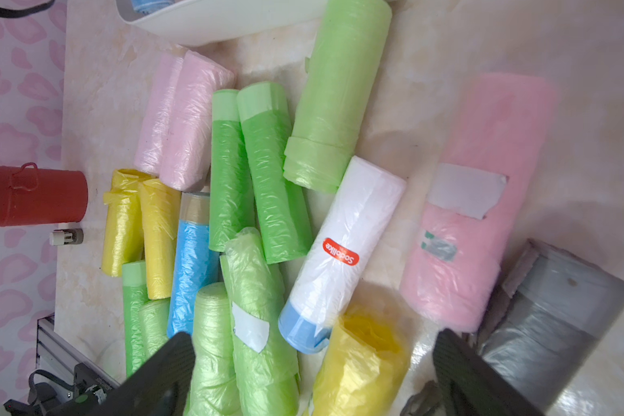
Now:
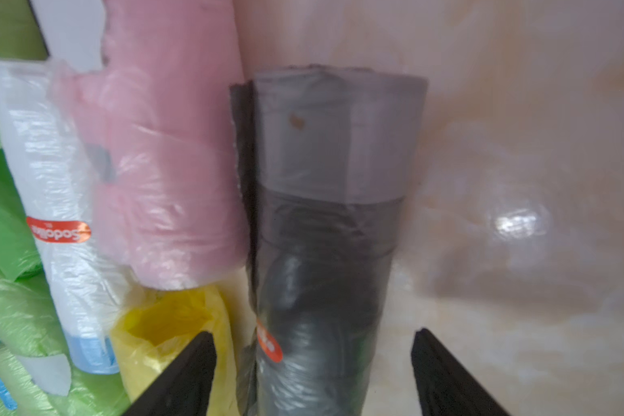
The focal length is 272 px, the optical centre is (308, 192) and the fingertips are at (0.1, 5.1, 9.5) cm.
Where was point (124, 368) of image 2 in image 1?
[342, 355]
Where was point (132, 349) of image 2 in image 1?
[360, 345]
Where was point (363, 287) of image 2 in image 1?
[564, 379]
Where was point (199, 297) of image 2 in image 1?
[383, 329]
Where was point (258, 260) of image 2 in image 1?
[497, 334]
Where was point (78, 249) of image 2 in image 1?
[345, 268]
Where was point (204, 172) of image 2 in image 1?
[491, 276]
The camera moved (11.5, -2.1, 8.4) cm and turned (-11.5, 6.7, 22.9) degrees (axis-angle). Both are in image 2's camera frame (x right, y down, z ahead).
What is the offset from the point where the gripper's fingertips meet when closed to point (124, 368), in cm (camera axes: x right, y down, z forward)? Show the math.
Same point in image 1: (342, 355)
Lens distortion: small
Corrected for the turn = (342, 355) rotated by (11.5, -6.7, -22.9) degrees = (354, 270)
Disparity in x = 354 − 124 = 230 px
Pixels from centre = 354 − 308 = 46 px
Depth = (focal length × move right − pixels from centre × move ahead) / disparity = (272 × 11.5 − 46 × 8.4) / 230 = (3128 − 386.4) / 230 = 2741.6 / 230 = 11.9 cm
Right of the camera ≈ -8.1 cm
Down from the camera ≈ 7.2 cm
Offset = (right, down, depth) − fingertips = (-8.1, 7.2, 11.9) − (0.1, 5.1, 9.5) = (-8.2, 2.1, 2.4) cm
Between the fingers? no
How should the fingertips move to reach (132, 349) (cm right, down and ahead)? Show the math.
Same point in image 1: (360, 345)
Lens distortion: small
Corrected for the turn = (360, 345) rotated by (11.5, -6.7, -22.9) degrees = (365, 256)
Disparity in x = 365 − 132 = 233 px
Pixels from centre = 365 − 308 = 57 px
Depth = (focal length × move right − pixels from centre × move ahead) / disparity = (272 × 11.5 − 57 × 8.4) / 233 = (3128 − 478.8) / 233 = 2649.2 / 233 = 11.4 cm
Right of the camera ≈ -7.4 cm
Down from the camera ≈ 6.2 cm
Offset = (right, down, depth) − fingertips = (-7.4, 6.2, 11.4) − (0.1, 5.1, 9.5) = (-7.5, 1.1, 1.9) cm
Between the fingers? no
